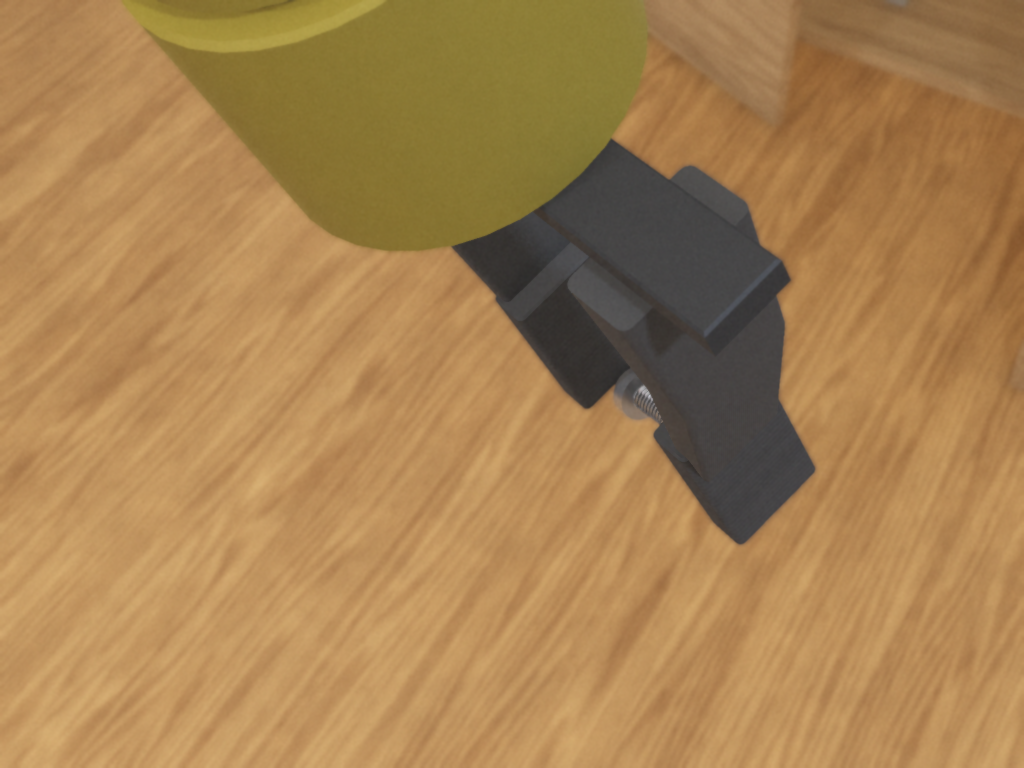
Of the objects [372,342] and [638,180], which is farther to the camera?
[372,342]

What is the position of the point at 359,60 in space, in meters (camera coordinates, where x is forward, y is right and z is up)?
(0.198, -0.018, 0.039)

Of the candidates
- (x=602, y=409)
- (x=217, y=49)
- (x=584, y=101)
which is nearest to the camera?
(x=217, y=49)

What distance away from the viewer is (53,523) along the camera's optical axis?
149.3 cm

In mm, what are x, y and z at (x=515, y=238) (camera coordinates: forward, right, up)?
(318, 1, 28)

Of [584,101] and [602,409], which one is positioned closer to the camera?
[584,101]

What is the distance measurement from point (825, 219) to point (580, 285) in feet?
5.235

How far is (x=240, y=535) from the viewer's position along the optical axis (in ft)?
4.866

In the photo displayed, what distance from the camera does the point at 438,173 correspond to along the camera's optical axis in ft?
0.713

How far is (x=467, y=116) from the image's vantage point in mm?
211

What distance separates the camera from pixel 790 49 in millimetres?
1816

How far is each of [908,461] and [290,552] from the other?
1.900 ft

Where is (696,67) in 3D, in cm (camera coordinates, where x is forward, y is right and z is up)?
(196.5, 22.0, 37.8)

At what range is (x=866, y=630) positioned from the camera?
1.412 metres

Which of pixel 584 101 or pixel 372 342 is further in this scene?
pixel 372 342

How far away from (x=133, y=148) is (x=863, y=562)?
3.098 feet

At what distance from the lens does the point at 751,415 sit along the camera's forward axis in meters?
0.284

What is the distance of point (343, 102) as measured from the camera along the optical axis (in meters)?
0.204

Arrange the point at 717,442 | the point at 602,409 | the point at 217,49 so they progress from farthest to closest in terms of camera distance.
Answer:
the point at 602,409 → the point at 717,442 → the point at 217,49

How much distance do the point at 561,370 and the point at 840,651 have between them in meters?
1.117

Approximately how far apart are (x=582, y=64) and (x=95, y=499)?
1.360 meters

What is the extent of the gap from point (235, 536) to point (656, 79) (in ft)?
2.643

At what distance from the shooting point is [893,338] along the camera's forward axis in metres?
1.656
